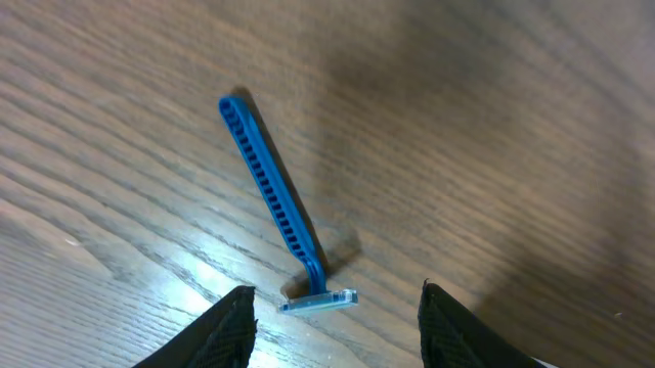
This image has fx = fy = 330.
### Right or left: which way to slide the gripper toward the blue handle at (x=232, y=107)?
left

### In the approach direction, what's the distance between the fingertips and the blue handle? Answer in centimetres. Digits only.
8.3

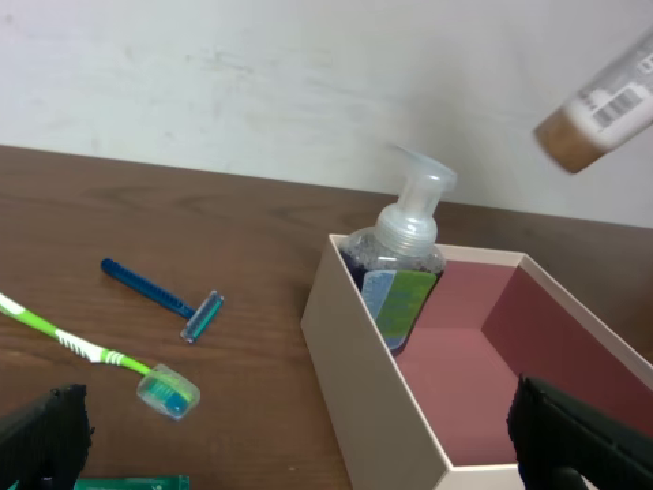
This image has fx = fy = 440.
### Right or left: which way to slide the gripper toward the blue handle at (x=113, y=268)?
left

### In the approach direction, what's the distance between the fingertips and the green toothbrush? Answer in centimetres. Digits only.
14.6

